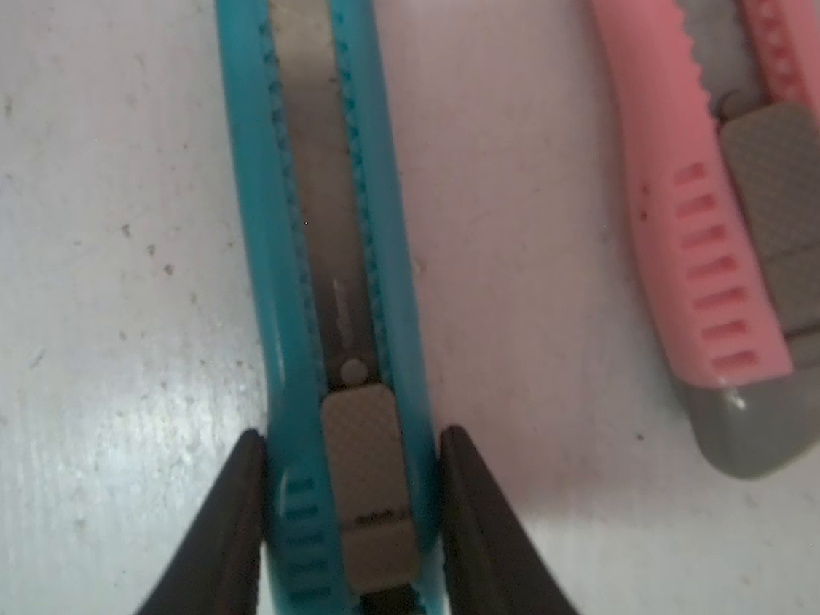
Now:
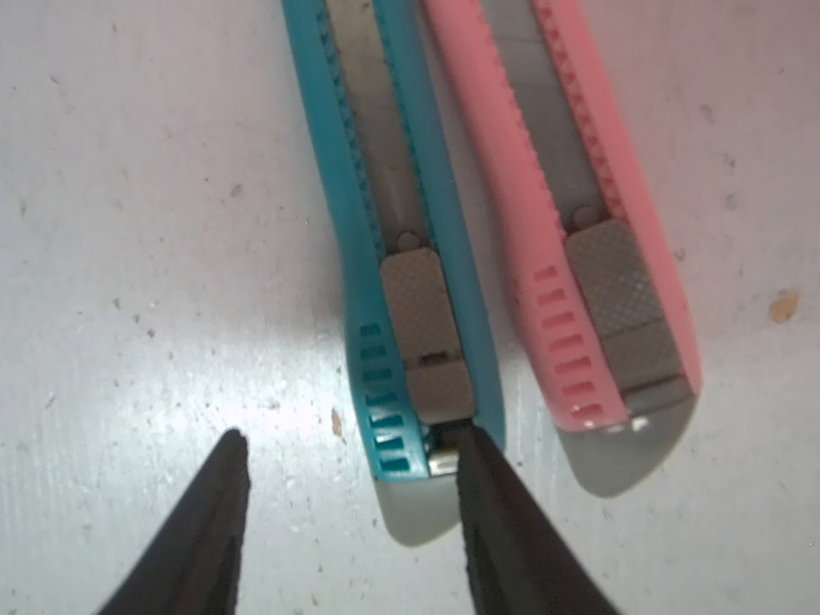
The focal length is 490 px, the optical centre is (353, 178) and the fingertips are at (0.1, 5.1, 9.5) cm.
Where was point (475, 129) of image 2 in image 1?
out of view
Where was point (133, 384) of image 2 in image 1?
[144, 336]
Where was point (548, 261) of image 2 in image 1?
[694, 158]
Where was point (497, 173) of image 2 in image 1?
[624, 46]
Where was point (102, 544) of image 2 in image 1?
[99, 545]
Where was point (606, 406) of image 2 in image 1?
[762, 354]
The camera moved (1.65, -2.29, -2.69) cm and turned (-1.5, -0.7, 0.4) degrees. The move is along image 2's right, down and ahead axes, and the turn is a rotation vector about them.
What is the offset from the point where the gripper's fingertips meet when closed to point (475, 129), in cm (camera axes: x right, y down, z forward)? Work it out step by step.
Match in image 1: out of view, so can't triangulate
Depth by eye ≈ 10.9 cm
Right of the camera = (x − centre x) × depth / focal length = (475 − 353) × 10.9 / 490 = 2.7 cm
Down from the camera = (y − centre y) × depth / focal length = (129 − 178) × 10.9 / 490 = -1.1 cm
Offset = (right, down, depth) − fingertips = (2.7, -1.1, 10.9) − (0.1, 5.1, 9.5) = (2.6, -6.2, 1.4) cm
Between the fingers? no
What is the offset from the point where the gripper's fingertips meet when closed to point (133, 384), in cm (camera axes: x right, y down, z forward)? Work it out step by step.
Match in image 1: (144, 336)
Lens distortion: small, but non-square pixels can throw off triangulation
Depth by eye ≈ 13.2 cm
Right of the camera ≈ -5.9 cm
Down from the camera ≈ 5.2 cm
Offset = (right, down, depth) − fingertips = (-5.9, 5.2, 13.2) − (0.1, 5.1, 9.5) = (-6.0, 0.1, 3.7) cm
Between the fingers? no
